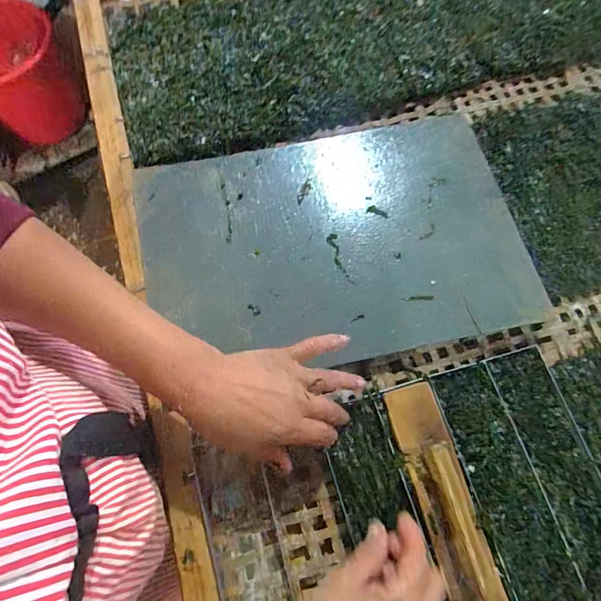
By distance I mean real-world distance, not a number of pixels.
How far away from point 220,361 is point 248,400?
3.9cm

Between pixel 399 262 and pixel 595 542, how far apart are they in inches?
12.52

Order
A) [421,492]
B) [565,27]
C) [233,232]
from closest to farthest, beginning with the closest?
[421,492]
[233,232]
[565,27]

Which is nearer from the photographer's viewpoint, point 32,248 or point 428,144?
point 32,248

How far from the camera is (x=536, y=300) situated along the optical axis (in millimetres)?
435

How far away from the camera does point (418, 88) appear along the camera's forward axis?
54.7 centimetres

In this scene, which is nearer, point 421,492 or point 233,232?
point 421,492

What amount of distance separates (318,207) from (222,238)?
0.382 ft

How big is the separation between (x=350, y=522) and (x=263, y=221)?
325 millimetres

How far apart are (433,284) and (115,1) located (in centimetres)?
61.3

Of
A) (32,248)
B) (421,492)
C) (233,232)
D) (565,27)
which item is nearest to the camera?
(32,248)

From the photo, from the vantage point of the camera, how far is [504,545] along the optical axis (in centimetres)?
38.0

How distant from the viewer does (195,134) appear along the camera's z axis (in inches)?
20.24

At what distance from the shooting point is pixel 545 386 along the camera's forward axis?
42.1 cm

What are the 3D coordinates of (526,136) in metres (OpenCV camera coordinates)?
(0.285, -0.206, 0.524)

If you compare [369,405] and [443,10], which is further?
[443,10]

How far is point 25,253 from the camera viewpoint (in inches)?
11.31

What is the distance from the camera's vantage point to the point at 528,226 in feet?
1.582

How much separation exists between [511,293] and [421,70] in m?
0.326

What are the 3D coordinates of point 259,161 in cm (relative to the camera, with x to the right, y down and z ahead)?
(-5.0, -16.8, 50.4)

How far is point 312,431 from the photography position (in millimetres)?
349

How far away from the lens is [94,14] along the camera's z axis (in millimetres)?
593

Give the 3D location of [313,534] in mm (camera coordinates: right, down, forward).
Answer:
(12, 221, 393)
